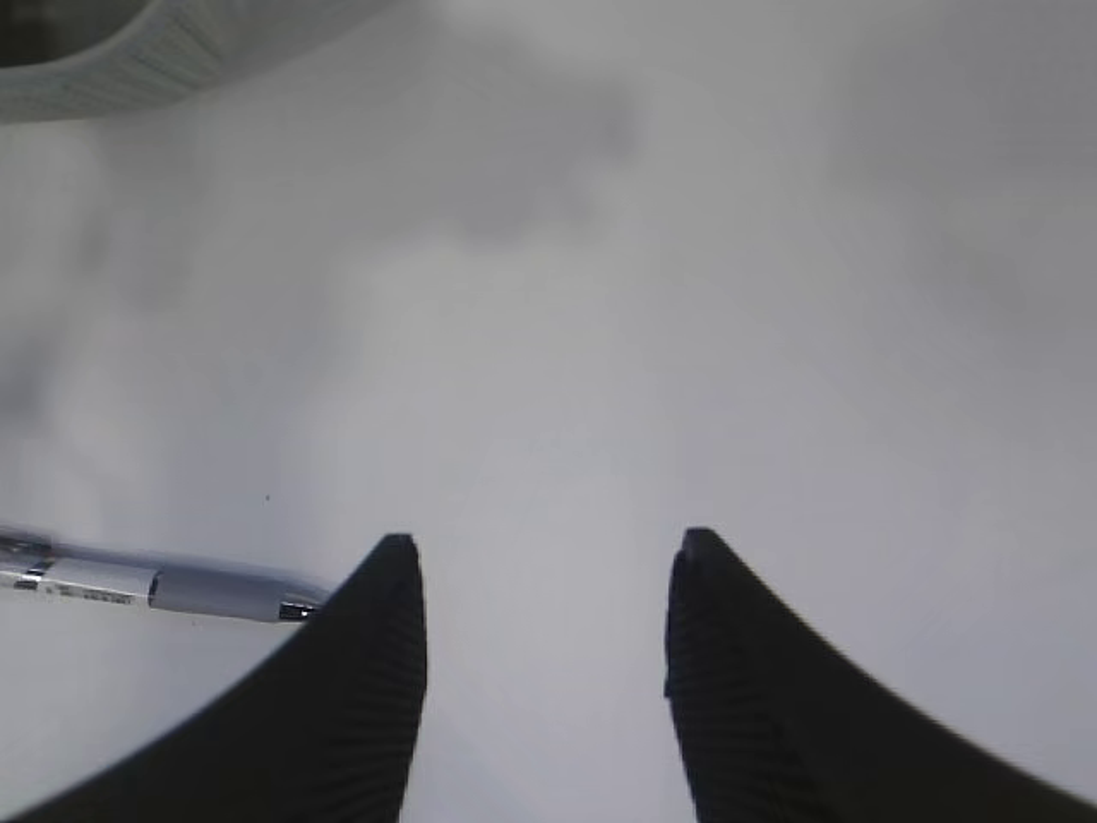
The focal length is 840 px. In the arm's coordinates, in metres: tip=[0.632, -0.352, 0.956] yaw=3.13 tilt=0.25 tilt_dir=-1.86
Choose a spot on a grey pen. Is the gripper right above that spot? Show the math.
Grey pen: pixel (31, 564)
Spot straight below the gripper: (499, 365)
Offset right in the image ≈ -0.145 m
Offset up in the image ≈ -0.059 m
Image right, in the arm's axes = (cos(yaw), sin(yaw)) = (cos(3.13), sin(3.13)) = (-1.000, 0.012)
Image up, in the arm's axes = (-sin(yaw), cos(yaw)) = (-0.012, -1.000)
Move = offset right × image right + offset up × image up = -0.145 × (-1.000, 0.012) + (-0.059) × (-0.012, -1.000) = (0.146, 0.057) m
Goal = tip + move = (0.632, -0.352) + (0.146, 0.057) = (0.778, -0.295) m
Length of the move = √(0.146² + 0.057²) = 0.157 m
Lined up (within 0.02 m)? 0.157 ≥ 0.02, so no
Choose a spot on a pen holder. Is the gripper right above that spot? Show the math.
Pen holder: pixel (77, 59)
Spot straight below the gripper: (499, 365)
Offset right in the image ≈ -0.087 m
Offset up in the image ≈ 0.078 m
Image right, in the arm's axes = (cos(yaw), sin(yaw)) = (cos(3.13), sin(3.13)) = (-1.000, 0.012)
Image up, in the arm's axes = (-sin(yaw), cos(yaw)) = (-0.012, -1.000)
Move = offset right × image right + offset up × image up = -0.087 × (-1.000, 0.012) + 0.078 × (-0.012, -1.000) = (0.086, -0.079) m
Goal = tip + move = (0.632, -0.352) + (0.086, -0.079) = (0.718, -0.431) m
Length of the move = √(0.086² + (-0.079)²) = 0.117 m
Lined up (within 0.02 m)? 0.117 ≥ 0.02, so no
